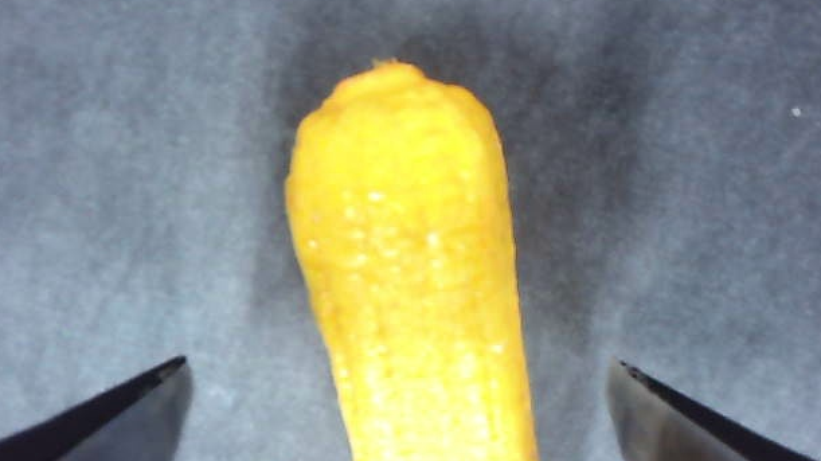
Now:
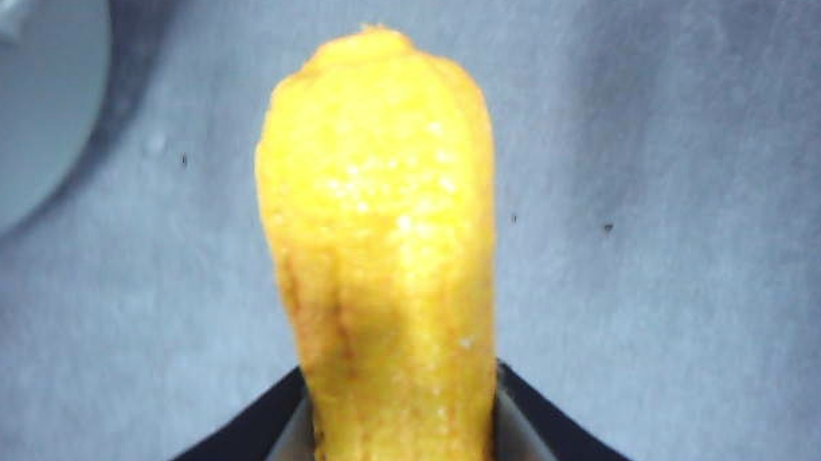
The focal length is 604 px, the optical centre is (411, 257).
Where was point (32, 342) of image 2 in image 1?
out of view
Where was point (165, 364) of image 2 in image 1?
out of view
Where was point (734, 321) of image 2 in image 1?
out of view
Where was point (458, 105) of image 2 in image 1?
moved
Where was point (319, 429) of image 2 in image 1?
moved
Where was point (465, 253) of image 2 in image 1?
moved
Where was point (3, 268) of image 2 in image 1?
out of view
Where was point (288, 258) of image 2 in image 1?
moved
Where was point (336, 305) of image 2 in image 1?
moved
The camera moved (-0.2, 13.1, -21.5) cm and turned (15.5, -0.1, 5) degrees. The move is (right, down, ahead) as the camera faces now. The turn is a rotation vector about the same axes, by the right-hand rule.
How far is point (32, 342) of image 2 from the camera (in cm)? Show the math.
In image 1: out of view, so can't triangulate
Depth ≈ 36.9 cm
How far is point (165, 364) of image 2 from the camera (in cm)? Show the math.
In image 1: out of view, so can't triangulate
Depth ≈ 36.5 cm
